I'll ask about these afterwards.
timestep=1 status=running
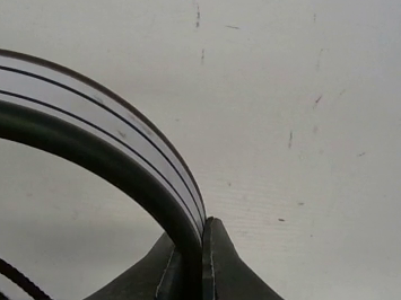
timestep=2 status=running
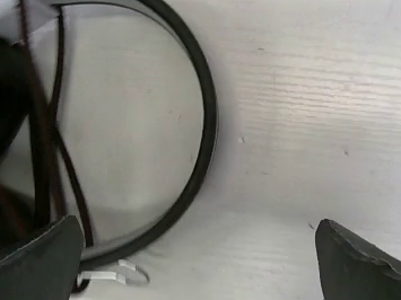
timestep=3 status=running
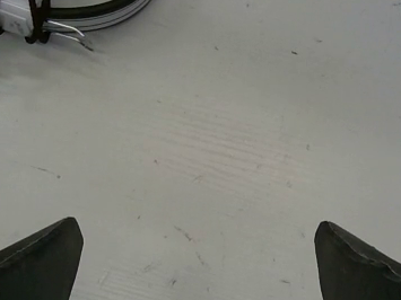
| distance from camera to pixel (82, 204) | 32.8 centimeters |
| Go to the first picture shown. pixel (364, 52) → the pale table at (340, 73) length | 3.2 centimeters |
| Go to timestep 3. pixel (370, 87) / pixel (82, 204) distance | 23.6 centimeters |
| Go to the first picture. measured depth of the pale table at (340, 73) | 39.3 centimeters |
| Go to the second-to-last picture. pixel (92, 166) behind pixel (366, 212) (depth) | 4.3 centimeters |
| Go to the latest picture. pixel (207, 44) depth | 34.4 centimeters |
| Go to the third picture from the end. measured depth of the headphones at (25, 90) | 9.2 centimeters |
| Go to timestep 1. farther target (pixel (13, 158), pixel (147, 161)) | pixel (13, 158) |
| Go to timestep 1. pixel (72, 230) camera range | 34.6 centimeters |
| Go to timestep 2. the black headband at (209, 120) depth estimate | 22.1 centimeters |
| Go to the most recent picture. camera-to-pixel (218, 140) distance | 33.5 centimeters |
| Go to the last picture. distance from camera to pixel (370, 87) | 34.1 centimeters |
